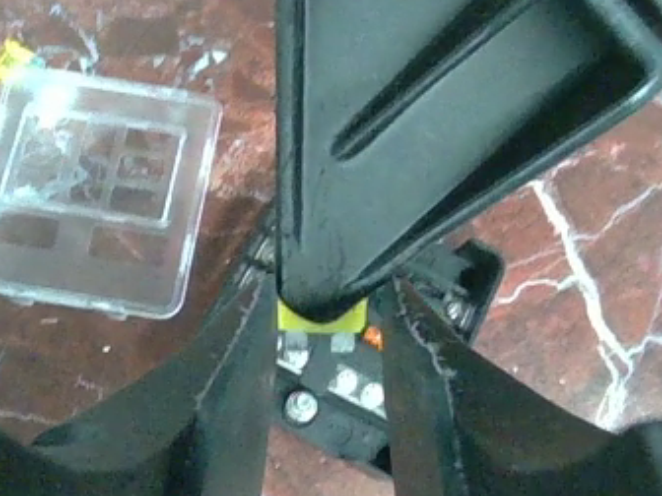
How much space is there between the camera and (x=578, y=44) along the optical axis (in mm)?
122

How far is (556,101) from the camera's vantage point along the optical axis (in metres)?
0.126

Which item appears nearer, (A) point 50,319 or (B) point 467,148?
(B) point 467,148

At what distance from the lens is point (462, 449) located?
0.241 feet

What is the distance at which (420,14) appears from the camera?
123mm

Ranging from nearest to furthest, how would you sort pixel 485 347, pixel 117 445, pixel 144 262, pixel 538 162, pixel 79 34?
pixel 117 445
pixel 538 162
pixel 144 262
pixel 485 347
pixel 79 34

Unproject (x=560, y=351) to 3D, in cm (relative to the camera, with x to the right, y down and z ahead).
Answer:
(8.8, 3.9, 29.8)

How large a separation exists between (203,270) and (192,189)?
0.107ft

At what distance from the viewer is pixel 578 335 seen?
301mm

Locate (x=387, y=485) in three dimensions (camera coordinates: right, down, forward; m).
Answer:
(0.020, 0.084, 0.279)

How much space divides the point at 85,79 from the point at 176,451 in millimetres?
248

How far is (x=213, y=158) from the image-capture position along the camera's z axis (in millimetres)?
307

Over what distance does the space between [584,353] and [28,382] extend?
0.206 meters

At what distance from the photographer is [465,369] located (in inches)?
3.95

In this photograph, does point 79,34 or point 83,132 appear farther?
point 79,34

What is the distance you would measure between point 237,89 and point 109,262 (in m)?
0.093

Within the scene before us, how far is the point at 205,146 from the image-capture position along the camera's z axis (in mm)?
287

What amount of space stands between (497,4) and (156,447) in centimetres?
8.2

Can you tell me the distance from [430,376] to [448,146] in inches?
1.94

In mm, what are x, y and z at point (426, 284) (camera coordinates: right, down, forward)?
(34, 13, 277)

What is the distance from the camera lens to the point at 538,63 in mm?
125

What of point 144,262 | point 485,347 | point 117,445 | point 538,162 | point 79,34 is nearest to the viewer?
point 117,445

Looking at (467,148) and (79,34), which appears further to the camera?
(79,34)
